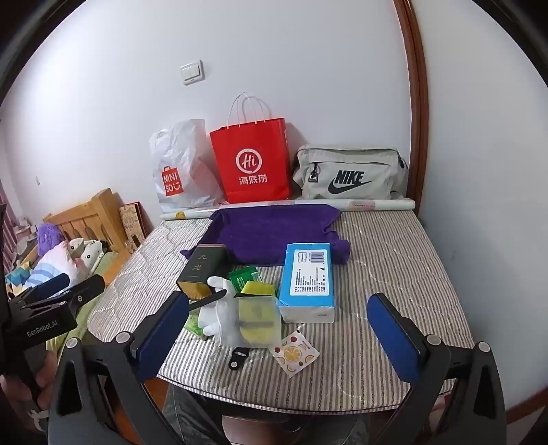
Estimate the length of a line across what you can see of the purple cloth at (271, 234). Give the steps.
Physical span ≈ 35.0 cm
Endpoints: (201, 237), (338, 233)
Span in the image = √((338 − 201)² + (237 − 233)²) = 137 px
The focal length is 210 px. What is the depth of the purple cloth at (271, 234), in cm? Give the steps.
Distance = focal length × physical span / span in the image = 210 × 35.0 / 137 = 53.6 cm
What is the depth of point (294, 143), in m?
0.708
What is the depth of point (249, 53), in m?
0.521
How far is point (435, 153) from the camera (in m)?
0.538
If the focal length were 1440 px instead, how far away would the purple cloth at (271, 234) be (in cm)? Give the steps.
Distance = focal length × physical span / span in the image = 1440 × 35.0 / 137 = 367.9 cm
